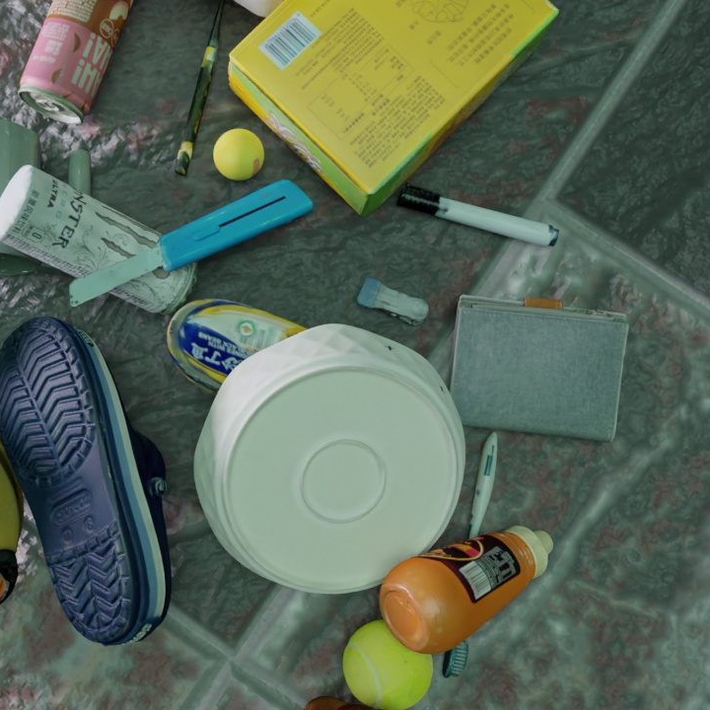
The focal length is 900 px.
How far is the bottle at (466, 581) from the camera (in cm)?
65.5
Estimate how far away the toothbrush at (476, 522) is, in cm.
69.8
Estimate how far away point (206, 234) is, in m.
0.662
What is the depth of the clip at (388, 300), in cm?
71.7
